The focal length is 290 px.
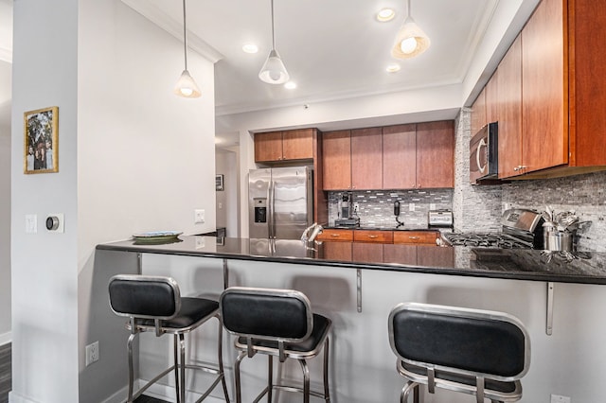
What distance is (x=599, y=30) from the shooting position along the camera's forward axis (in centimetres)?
127

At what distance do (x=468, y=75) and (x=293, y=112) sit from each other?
210 centimetres

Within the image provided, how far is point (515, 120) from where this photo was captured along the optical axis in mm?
1889

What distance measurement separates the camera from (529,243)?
85.7 inches

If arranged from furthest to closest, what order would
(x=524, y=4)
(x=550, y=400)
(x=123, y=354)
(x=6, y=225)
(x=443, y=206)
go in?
(x=443, y=206) > (x=6, y=225) > (x=123, y=354) > (x=524, y=4) > (x=550, y=400)

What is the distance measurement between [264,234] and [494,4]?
132 inches

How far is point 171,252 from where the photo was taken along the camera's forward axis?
160 centimetres

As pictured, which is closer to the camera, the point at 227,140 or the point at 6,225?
the point at 6,225

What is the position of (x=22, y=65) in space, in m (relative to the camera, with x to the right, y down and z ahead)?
(-1.77, -0.86, 1.85)

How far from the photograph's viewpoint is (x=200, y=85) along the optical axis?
2.57 metres

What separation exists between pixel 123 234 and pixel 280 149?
2692 millimetres

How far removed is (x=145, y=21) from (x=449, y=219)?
380 centimetres

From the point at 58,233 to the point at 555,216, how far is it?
3.19 meters

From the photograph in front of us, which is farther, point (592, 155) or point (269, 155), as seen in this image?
point (269, 155)

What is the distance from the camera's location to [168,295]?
133 cm

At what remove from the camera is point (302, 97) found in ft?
12.7

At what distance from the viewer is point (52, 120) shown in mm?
1738

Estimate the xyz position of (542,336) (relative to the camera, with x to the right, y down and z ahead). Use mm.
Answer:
(1018, 575, 1247)

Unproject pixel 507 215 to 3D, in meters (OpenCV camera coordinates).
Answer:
(1.92, 0.13, 2.75)

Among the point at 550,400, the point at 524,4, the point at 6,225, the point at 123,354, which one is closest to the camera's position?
the point at 550,400

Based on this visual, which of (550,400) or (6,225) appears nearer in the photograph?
(550,400)

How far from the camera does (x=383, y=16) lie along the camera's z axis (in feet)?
7.03

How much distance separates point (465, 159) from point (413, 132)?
2.79 ft
